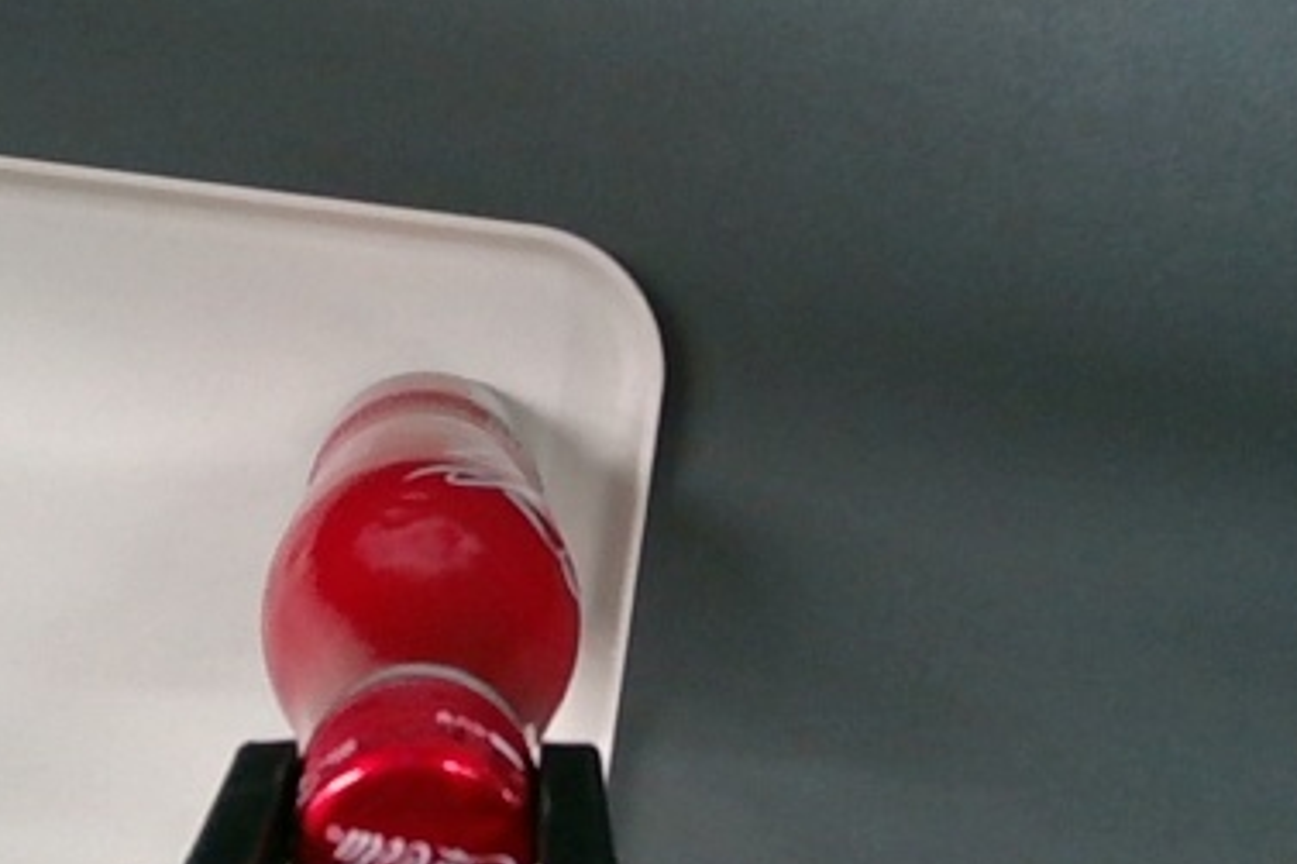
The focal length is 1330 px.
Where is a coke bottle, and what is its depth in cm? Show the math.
Position in the image: (417, 604)
Endpoints: (277, 691), (577, 650)
Size in pixels = √((577 − 277)² + (691 − 650)²) = 303 px
True size ≈ 4.4 cm
Depth = focal length × true size ÷ size in pixels = 1330 × 4.4 ÷ 303 = 19.3 cm
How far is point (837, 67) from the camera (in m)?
0.323
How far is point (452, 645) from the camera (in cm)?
18.0
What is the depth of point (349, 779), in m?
0.135
